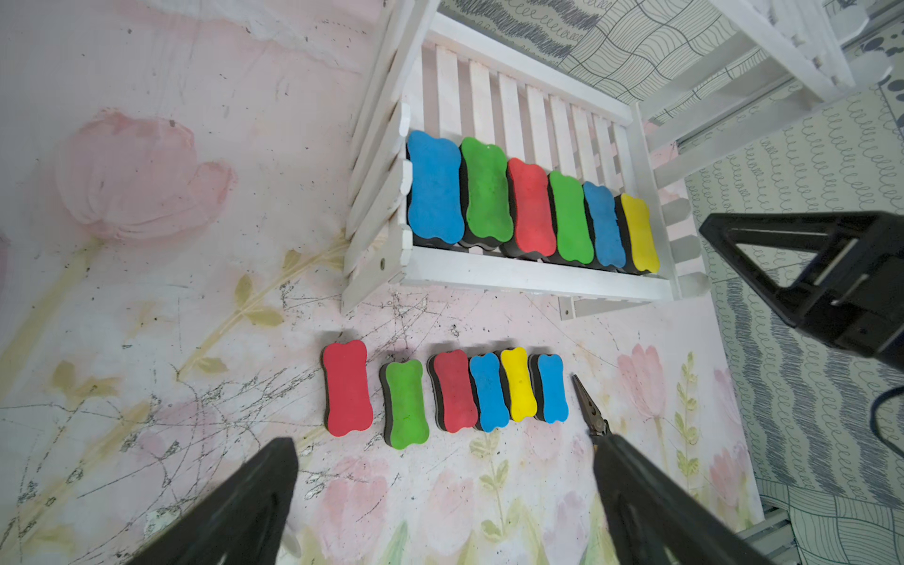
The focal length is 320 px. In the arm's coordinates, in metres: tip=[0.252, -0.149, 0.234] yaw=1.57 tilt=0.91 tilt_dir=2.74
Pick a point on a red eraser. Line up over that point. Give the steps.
Red eraser: pixel (350, 410)
Where the gripper would land: (341, 419)
Error right in the image ≈ 0.006 m
Error up in the image ≈ 0.006 m
Image right, in the arm's axes = (cos(yaw), sin(yaw)) = (cos(1.57), sin(1.57)) = (0.001, 1.000)
Image up, in the arm's axes = (-sin(yaw), cos(yaw)) = (-1.000, 0.001)
Move = error right × image right + error up × image up = 0.006 × (0.001, 1.000) + 0.006 × (-1.000, 0.001) = (-0.006, 0.006) m
Goal = tip + move = (0.252, -0.149) + (-0.006, 0.006) = (0.246, -0.143) m
Length of the move = √((-0.006)² + 0.006²) = 0.008 m
Lined up before moving (within 0.02 m)? 0.008 < 0.02, so yes
